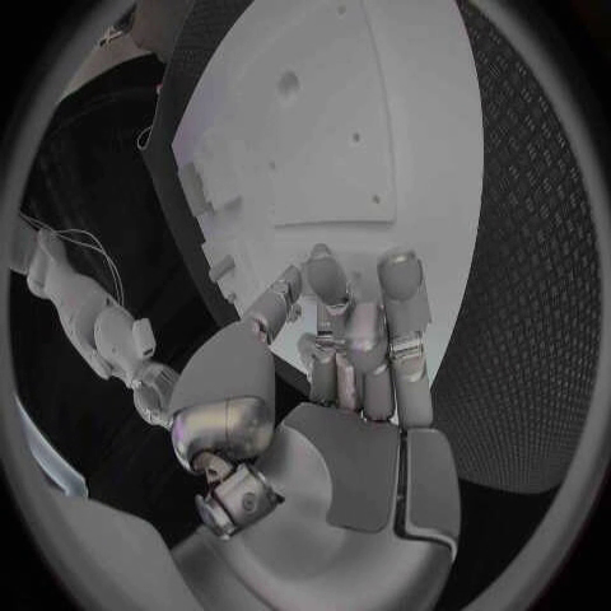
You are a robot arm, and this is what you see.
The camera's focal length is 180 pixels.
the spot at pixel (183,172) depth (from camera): 15 centimetres
